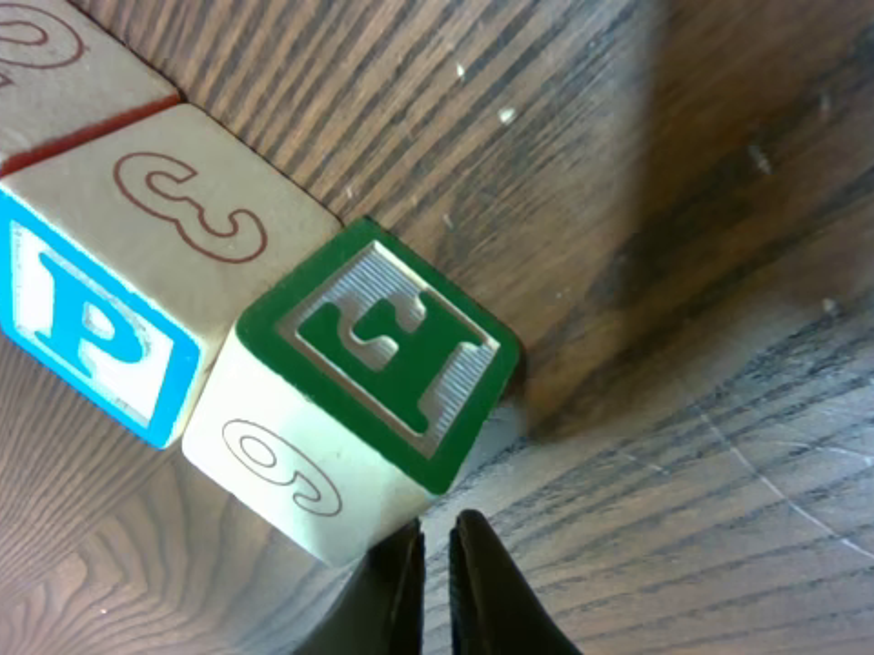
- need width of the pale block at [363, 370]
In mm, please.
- 33 mm
